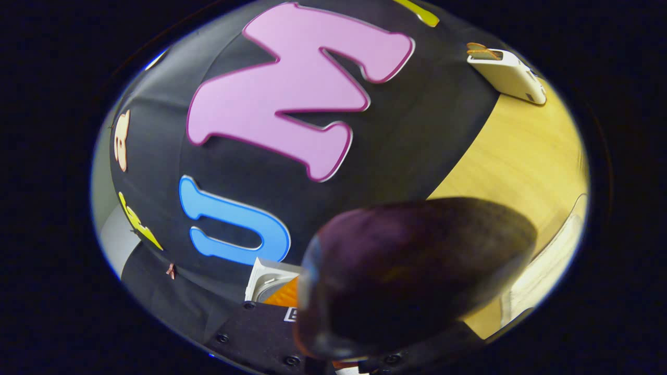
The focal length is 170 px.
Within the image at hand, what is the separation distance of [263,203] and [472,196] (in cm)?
48.8

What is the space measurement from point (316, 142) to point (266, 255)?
1.195ft

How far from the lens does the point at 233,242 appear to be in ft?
1.158

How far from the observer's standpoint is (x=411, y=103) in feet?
0.807

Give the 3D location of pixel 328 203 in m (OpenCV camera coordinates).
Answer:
(-0.015, 0.028, 0.349)

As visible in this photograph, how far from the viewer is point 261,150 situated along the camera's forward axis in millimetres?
246

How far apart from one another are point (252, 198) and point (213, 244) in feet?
0.743

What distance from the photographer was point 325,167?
11.41 inches

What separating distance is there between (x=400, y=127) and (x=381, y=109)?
5.9cm

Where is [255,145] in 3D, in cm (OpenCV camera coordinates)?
(-12.8, -8.5, 23.7)

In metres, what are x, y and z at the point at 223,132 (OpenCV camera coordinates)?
(-0.179, -0.109, 0.208)

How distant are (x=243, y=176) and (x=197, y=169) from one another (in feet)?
0.340

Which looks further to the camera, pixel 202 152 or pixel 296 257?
pixel 296 257

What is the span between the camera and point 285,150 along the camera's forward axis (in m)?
0.254

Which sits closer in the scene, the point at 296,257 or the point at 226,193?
the point at 226,193

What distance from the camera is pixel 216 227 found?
318 millimetres

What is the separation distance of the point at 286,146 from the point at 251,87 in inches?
4.94

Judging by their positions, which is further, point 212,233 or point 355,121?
point 212,233

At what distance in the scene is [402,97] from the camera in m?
0.234

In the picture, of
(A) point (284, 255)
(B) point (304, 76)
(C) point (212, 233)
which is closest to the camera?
(B) point (304, 76)

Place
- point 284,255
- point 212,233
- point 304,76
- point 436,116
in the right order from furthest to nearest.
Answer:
point 284,255, point 212,233, point 436,116, point 304,76

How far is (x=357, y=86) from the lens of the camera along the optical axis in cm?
20.7

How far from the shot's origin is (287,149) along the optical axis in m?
0.253
